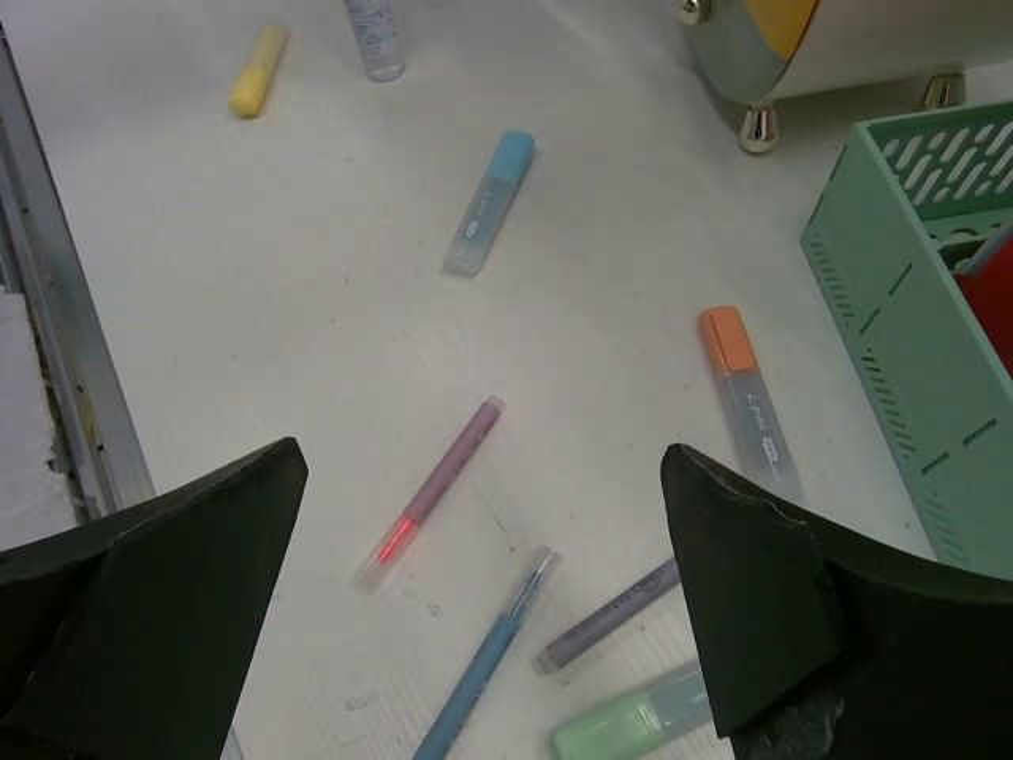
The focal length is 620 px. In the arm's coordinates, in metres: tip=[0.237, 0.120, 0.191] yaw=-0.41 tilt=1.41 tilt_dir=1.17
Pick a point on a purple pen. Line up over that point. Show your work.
Purple pen: at (423, 502)
Spot straight below the gripper: (517, 603)
Error right in the image ≈ -0.049 m
Error up in the image ≈ 0.051 m
Image right, in the arm's axes = (cos(yaw), sin(yaw)) = (cos(-0.41), sin(-0.41)) = (0.917, -0.399)
Image up, in the arm's axes = (-sin(yaw), cos(yaw)) = (0.399, 0.917)
Move = error right * image right + error up * image up = -0.049 * (0.917, -0.399) + 0.051 * (0.399, 0.917) = (-0.025, 0.066) m
Target = tip + move = (0.237, 0.120) + (-0.025, 0.066) = (0.212, 0.186) m
Distance to move = sqrt((-0.025)^2 + 0.066^2) = 0.071 m
Lined up before moving (within 0.02 m)? 0.071 >= 0.02, so no
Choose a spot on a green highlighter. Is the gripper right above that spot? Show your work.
Green highlighter: at (652, 716)
Spot straight below the gripper: (517, 603)
Error right in the image ≈ 0.057 m
Error up in the image ≈ -0.049 m
Image right, in the arm's axes = (cos(yaw), sin(yaw)) = (cos(-0.41), sin(-0.41)) = (0.917, -0.399)
Image up, in the arm's axes = (-sin(yaw), cos(yaw)) = (0.399, 0.917)
Move = error right * image right + error up * image up = 0.057 * (0.917, -0.399) + (-0.049) * (0.399, 0.917) = (0.033, -0.068) m
Target = tip + move = (0.237, 0.120) + (0.033, -0.068) = (0.270, 0.052) m
Distance to move = sqrt(0.033^2 + (-0.068)^2) = 0.076 m
Lined up (within 0.02 m)? 0.076 >= 0.02, so no
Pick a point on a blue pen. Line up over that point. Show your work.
Blue pen: at (515, 151)
Spot straight below the gripper: (517, 603)
Error right in the image ≈ 0.000 m
Error up in the image ≈ 0.291 m
Image right, in the arm's axes = (cos(yaw), sin(yaw)) = (cos(-0.41), sin(-0.41)) = (0.917, -0.399)
Image up, in the arm's axes = (-sin(yaw), cos(yaw)) = (0.399, 0.917)
Move = error right * image right + error up * image up = 0.000 * (0.917, -0.399) + 0.291 * (0.399, 0.917) = (0.116, 0.267) m
Target = tip + move = (0.237, 0.120) + (0.116, 0.267) = (0.353, 0.387) m
Distance to move = sqrt(0.116^2 + 0.267^2) = 0.291 m
Lined up before moving (within 0.02 m)? 0.291 >= 0.02, so no
